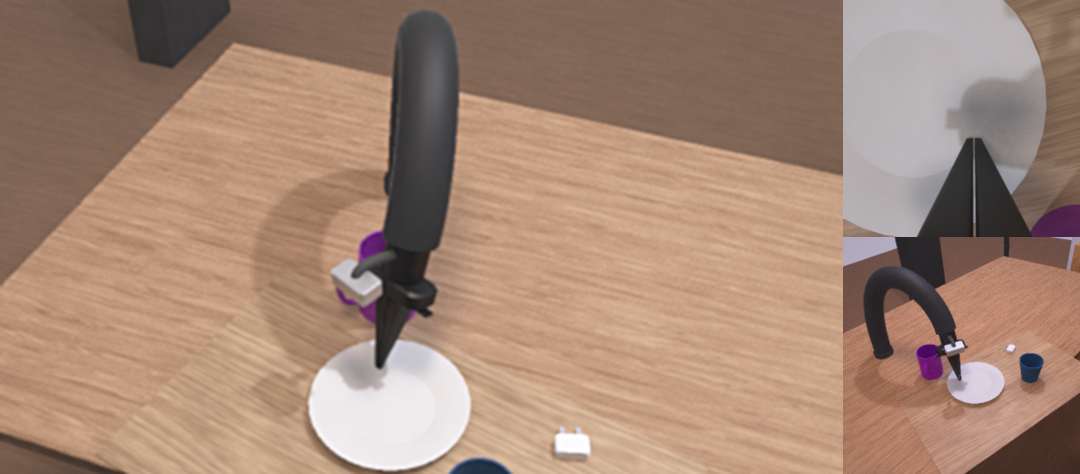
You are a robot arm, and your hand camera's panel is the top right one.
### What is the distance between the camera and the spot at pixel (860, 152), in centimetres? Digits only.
19.3

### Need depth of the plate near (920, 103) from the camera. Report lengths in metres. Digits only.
0.183

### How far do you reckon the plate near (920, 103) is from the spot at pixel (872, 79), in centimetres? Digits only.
4.6

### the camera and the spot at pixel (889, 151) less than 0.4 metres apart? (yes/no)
Yes.

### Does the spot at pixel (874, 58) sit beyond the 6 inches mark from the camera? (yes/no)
Yes.

